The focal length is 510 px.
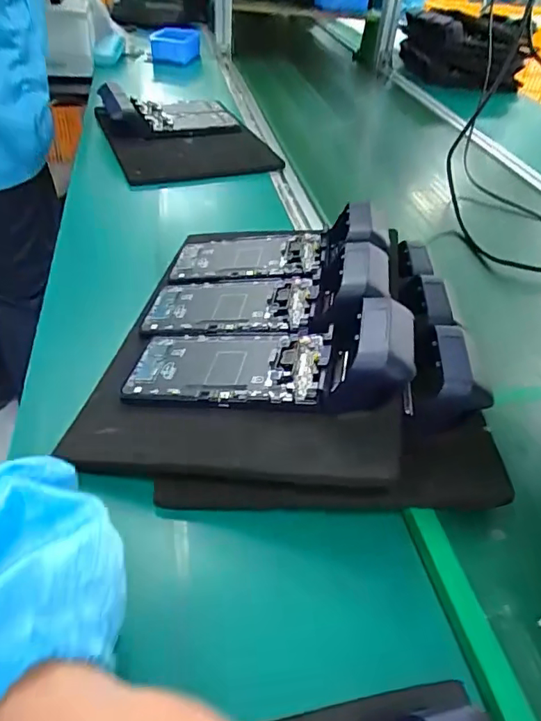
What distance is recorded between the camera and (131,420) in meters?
0.390

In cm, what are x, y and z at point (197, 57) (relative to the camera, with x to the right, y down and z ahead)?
(-16.3, -67.2, 113.7)

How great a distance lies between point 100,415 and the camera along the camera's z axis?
0.399m

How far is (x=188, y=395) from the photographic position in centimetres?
38.9

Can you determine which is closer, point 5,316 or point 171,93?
point 5,316

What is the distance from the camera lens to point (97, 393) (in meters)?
0.421

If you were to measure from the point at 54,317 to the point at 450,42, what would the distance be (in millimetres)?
1201

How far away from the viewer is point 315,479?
1.085ft

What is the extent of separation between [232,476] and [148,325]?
0.185 meters

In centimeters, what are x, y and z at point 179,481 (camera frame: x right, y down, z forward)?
(-6.6, 8.7, 36.8)

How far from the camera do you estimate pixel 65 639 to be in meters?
0.220

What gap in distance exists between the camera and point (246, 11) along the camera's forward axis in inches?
46.80

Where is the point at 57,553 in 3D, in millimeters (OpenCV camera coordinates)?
(-98, 89, 235)

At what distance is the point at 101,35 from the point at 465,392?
1054 millimetres

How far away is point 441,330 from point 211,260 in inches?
10.00

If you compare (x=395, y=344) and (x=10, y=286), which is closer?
(x=395, y=344)

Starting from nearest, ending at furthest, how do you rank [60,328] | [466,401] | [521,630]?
1. [521,630]
2. [466,401]
3. [60,328]

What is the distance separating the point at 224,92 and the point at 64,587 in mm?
1120

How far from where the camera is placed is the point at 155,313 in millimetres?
481

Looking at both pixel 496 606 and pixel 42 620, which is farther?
pixel 496 606

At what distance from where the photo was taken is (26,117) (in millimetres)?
778

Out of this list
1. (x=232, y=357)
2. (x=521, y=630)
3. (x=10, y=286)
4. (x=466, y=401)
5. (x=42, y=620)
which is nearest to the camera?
(x=42, y=620)

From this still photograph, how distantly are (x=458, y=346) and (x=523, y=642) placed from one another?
19.4 centimetres
